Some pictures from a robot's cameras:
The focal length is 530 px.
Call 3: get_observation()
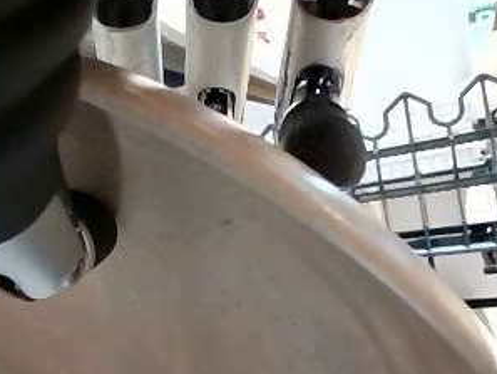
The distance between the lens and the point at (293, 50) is 15 cm.
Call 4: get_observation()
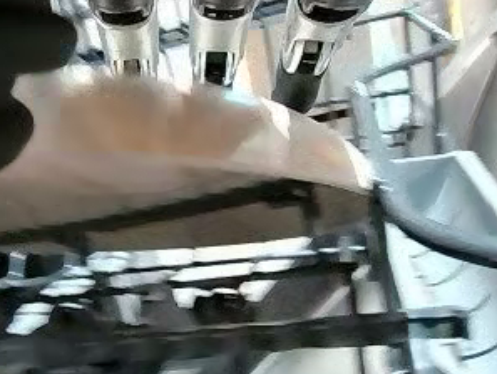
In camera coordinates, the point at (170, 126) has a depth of 12 cm.
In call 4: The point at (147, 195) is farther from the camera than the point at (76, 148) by 2 cm.
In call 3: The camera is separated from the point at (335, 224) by 9 cm.
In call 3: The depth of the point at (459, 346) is 11 cm.
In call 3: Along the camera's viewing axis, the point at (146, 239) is 13 cm out.
